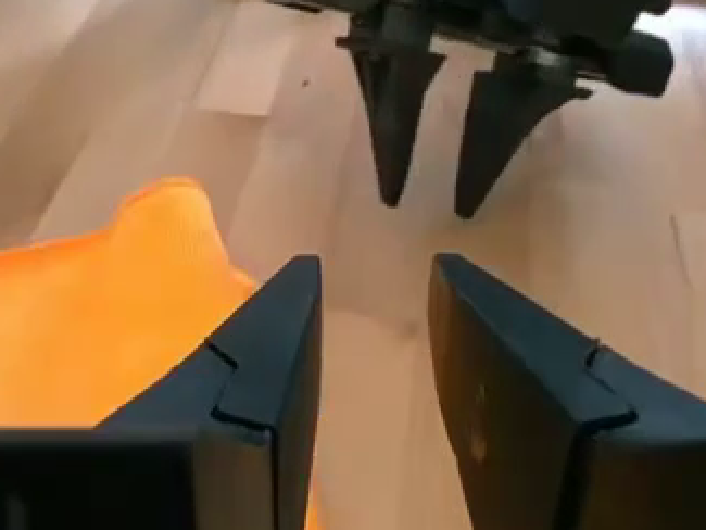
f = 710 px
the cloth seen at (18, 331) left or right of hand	left
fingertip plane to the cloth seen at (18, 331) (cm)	16.7
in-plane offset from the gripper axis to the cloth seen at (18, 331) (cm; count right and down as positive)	-13.6, 11.2
